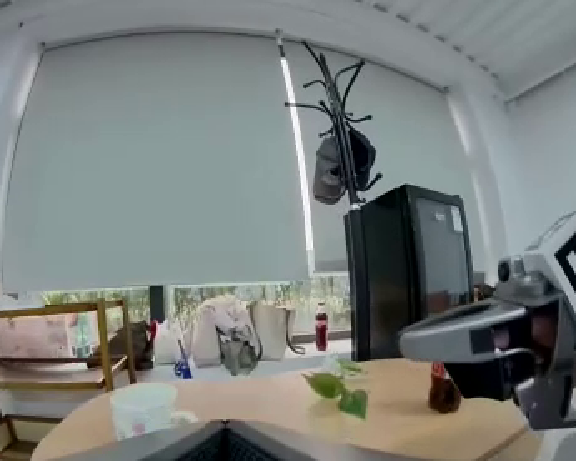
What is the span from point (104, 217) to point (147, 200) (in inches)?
9.92

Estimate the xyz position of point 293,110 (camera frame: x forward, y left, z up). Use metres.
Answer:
(1.728, -0.058, 0.806)

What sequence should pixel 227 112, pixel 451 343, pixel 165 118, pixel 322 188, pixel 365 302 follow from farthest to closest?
1. pixel 227 112
2. pixel 165 118
3. pixel 322 188
4. pixel 365 302
5. pixel 451 343

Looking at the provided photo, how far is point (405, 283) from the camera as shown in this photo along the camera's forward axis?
92.7 cm

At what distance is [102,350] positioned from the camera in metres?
0.494

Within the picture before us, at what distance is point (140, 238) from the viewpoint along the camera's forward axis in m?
1.167

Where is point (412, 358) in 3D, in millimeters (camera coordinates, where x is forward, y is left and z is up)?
(190, -109, -100)

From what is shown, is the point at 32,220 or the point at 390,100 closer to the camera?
the point at 32,220

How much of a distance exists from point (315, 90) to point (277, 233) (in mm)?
1137

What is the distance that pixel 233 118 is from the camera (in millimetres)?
1554

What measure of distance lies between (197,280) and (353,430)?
1.056 metres

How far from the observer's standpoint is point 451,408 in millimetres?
375

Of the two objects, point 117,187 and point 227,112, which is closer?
point 117,187

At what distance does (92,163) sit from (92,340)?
0.989m

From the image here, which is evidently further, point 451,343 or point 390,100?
point 390,100

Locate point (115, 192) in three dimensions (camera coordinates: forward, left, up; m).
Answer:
(1.188, 0.905, 0.256)

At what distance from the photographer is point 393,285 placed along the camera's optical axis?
38.49 inches

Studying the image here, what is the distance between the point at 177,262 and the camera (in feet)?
3.935

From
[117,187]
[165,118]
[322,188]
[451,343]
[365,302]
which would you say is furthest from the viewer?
[165,118]

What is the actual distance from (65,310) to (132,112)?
4.378ft

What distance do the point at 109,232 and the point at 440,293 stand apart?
60.89 inches

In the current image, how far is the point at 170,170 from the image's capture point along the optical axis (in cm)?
132.6

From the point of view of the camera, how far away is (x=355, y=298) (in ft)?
3.014
